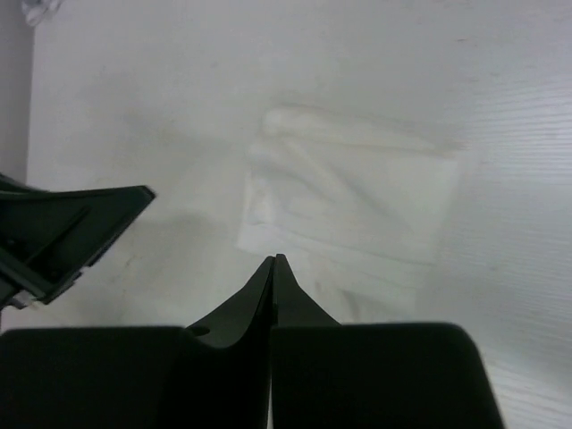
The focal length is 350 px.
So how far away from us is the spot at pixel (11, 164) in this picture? 58.6 centimetres
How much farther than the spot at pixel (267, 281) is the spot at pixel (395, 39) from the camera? 14.4 centimetres
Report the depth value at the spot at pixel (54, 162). 51.7 centimetres
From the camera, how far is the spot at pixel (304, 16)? 29.7 centimetres
